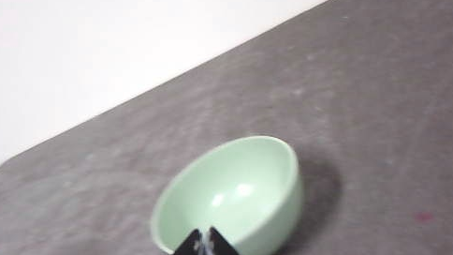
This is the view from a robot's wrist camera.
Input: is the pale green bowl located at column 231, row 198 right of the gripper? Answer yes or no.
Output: yes
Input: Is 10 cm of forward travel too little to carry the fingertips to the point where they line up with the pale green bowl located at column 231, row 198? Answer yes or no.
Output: yes
